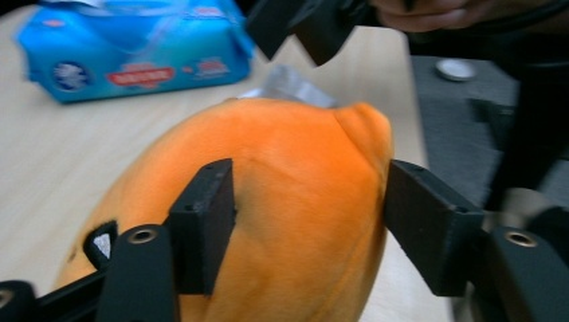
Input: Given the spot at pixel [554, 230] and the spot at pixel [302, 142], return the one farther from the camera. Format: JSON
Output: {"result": "spot at pixel [554, 230]"}
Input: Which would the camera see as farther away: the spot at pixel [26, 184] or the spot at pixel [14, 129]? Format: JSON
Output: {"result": "spot at pixel [14, 129]"}
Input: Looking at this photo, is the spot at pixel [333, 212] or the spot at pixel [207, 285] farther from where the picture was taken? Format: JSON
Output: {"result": "spot at pixel [333, 212]"}
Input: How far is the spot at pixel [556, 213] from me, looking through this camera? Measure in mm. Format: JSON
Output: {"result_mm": 268}
